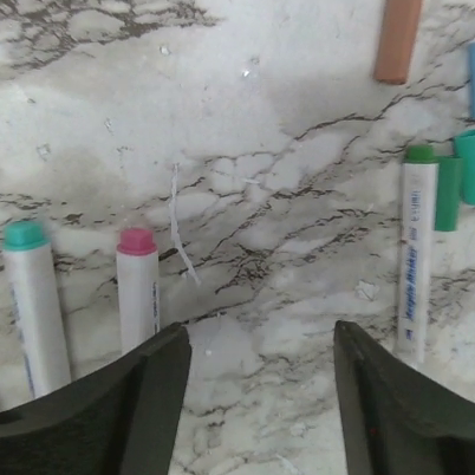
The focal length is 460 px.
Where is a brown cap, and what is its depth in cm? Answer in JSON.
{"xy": [392, 25], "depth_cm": 16.3}
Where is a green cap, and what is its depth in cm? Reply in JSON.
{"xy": [422, 153], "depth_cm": 18.2}
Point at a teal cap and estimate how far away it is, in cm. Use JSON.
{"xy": [23, 235], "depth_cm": 13.5}
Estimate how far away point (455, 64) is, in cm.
18.4
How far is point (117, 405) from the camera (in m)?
0.085
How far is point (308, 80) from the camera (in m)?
0.164
